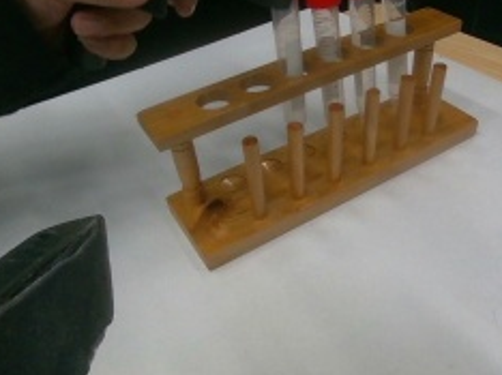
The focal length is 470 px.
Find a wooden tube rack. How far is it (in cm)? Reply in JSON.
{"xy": [237, 208], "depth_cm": 31.4}
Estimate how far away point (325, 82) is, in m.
0.301
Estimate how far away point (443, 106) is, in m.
0.384
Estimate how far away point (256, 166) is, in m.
0.277
